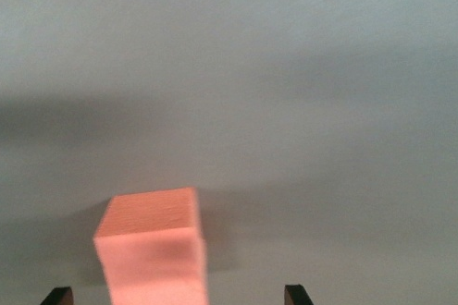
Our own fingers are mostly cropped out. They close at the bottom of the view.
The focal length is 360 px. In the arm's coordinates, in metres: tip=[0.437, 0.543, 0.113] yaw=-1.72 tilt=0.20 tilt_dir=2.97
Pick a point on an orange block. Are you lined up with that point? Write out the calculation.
Orange block: pixel (153, 253)
Where the gripper would land: (183, 243)
Error right in the picture ≈ -0.017 m
Error up in the picture ≈ -0.007 m
Picture right, in the arm's axes = (cos(yaw), sin(yaw)) = (cos(-1.72), sin(-1.72)) = (-0.149, -0.989)
Picture up, in the arm's axes = (-sin(yaw), cos(yaw)) = (0.989, -0.149)
Move = error right × picture right + error up × picture up = -0.017 × (-0.149, -0.989) + (-0.007) × (0.989, -0.149) = (-0.004, 0.018) m
New position = tip + move = (0.437, 0.543) + (-0.004, 0.018) = (0.433, 0.561) m
Distance to move = √((-0.004)² + 0.018²) = 0.018 m
Lined up (within 0.02 m)? 0.018 < 0.02, so yes
